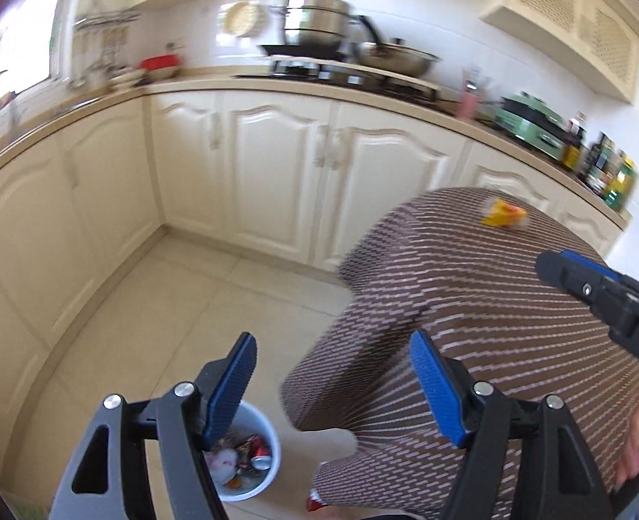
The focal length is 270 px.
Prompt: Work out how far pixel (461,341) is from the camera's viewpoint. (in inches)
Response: about 7 inches

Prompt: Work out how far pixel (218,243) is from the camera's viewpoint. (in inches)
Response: about 48 inches

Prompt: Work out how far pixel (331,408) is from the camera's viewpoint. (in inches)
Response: about 15 inches

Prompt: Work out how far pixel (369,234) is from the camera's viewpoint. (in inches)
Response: about 18 inches

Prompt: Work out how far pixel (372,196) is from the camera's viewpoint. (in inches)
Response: about 34 inches

